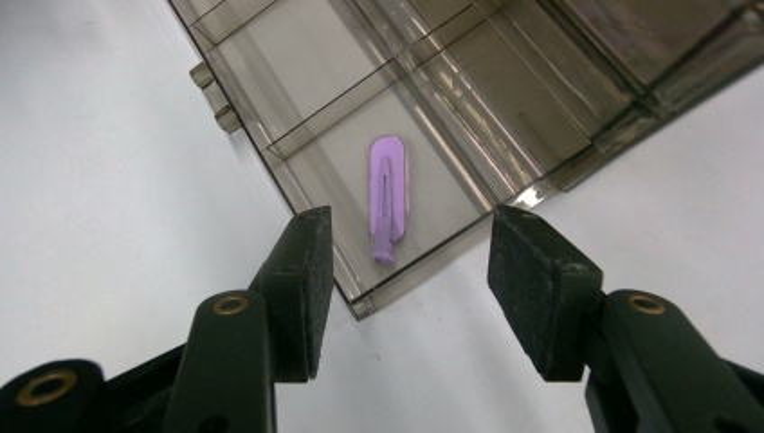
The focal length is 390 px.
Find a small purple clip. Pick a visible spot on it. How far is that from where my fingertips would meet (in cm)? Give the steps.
Where the fingertips would meet: at (412, 239), depth ≈ 11.2 cm
Small purple clip: at (388, 192), depth ≈ 16.4 cm
Forward = object depth - fingertip depth = 16.4 - 11.2 = 5.2 cm
Right of the fingertips ≈ -0.6 cm
Down from the fingertips ≈ -1.6 cm
Total distance = √(forward² + right² + down²) = √(5.2² + (-0.6)² + (-1.6)²) = 5.5 cm
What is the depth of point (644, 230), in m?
0.151
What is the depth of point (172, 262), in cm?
17.8
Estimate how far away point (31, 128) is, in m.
0.200
